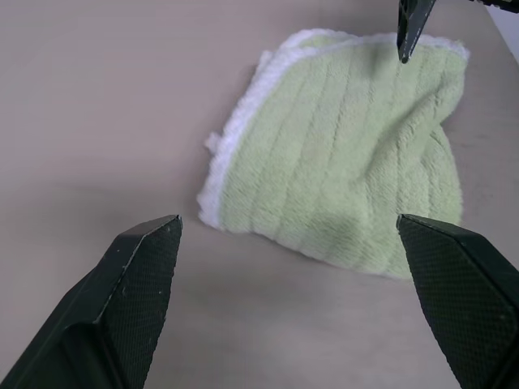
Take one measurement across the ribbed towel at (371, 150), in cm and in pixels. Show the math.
Real size ≈ 13.2 cm
Edges: (225, 126), (455, 164)
Apparent size = √((455 - 225)² + (164 - 126)²) = 233 px
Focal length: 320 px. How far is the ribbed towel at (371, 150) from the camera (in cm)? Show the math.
Distance = focal length × real size / apparent size = 320 × 13.2 / 233 = 18.1 cm
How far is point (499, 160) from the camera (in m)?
0.203
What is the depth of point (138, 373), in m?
0.069
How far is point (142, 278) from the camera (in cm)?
7.2
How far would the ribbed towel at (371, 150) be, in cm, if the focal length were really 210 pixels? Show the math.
Distance = focal length × real size / apparent size = 210 × 13.2 / 233 = 11.9 cm
